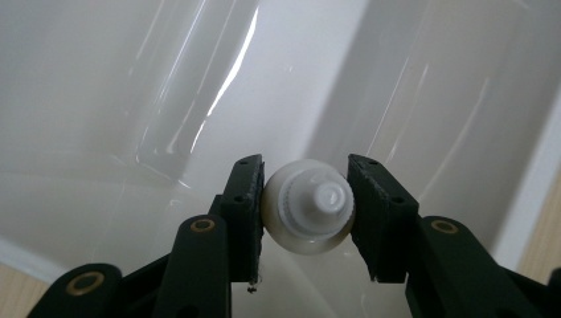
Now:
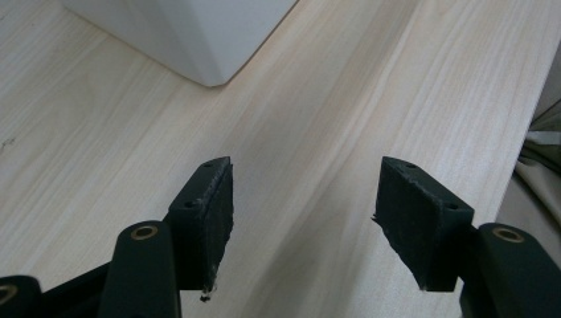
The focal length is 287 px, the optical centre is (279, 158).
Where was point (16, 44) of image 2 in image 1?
[108, 219]
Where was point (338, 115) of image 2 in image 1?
hidden
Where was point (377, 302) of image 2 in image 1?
out of view
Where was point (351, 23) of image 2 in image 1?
[429, 158]
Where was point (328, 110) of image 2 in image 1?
hidden
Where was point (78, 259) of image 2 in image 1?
out of view
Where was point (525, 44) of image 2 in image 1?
out of view
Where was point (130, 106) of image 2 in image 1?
hidden
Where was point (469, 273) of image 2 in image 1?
on the gripper
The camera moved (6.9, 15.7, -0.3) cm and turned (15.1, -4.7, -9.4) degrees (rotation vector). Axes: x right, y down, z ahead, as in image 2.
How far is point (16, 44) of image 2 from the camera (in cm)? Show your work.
Match in image 1: (108, 219)
Lens distortion: small
Corrected for the turn = (108, 219) rotated by (-15.1, 4.7, 9.4) degrees = (112, 270)
Shift in y = 270 - 44 = 226 px
Pixels from centre = 270 - 158 = 112 px
Depth = (focal length * move down - pixels from centre * move ahead) / shift = (287 * 15.7 - 112 * (-0.3)) / 226 = (4505.9 - (-33.6)) / 226 = 4539.5 / 226 = 20.1 cm
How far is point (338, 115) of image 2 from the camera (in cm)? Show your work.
Match in image 1: hidden, so can't triangulate
Depth by eye ≈ 16.6 cm
